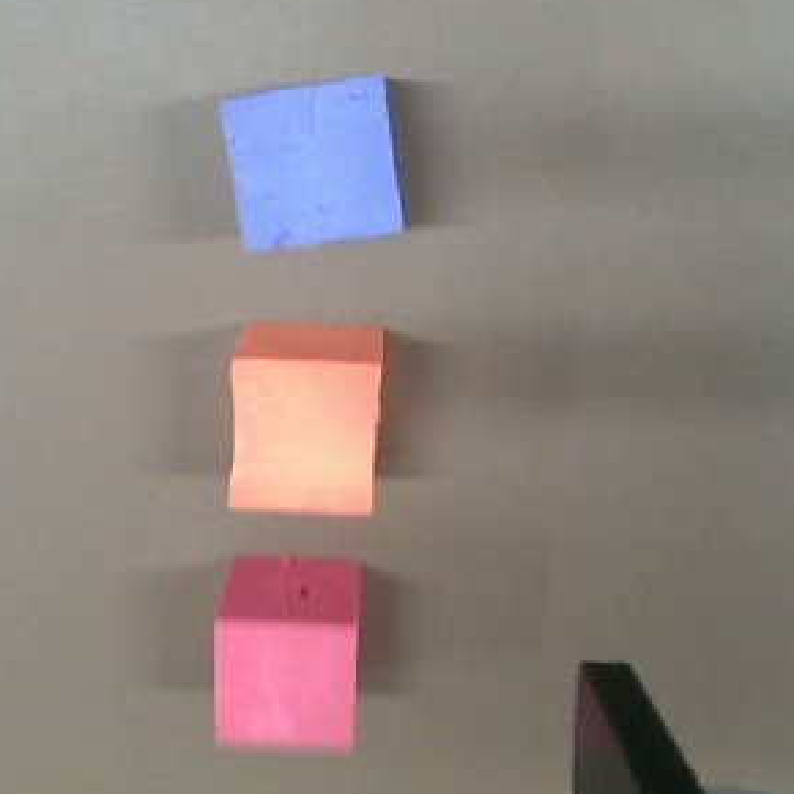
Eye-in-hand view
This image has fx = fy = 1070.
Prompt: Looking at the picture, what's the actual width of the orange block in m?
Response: 0.058

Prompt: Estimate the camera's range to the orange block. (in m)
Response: 0.420

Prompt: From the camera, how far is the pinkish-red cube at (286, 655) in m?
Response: 0.446

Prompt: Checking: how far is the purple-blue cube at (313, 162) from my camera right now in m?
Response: 0.395

